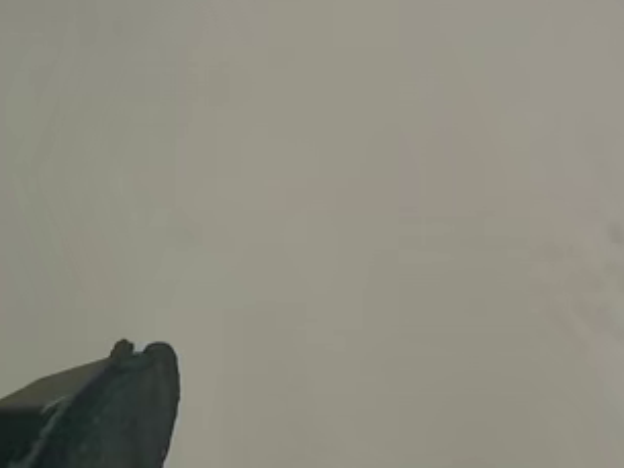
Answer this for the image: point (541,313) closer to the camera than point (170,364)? No
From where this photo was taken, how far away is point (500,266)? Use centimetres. About 25.1 cm
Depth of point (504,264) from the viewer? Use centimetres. About 25.3 cm
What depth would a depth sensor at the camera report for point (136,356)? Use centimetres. About 9.3 cm
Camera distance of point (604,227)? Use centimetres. About 28.6 cm
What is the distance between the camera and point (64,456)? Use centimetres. About 6.8 cm
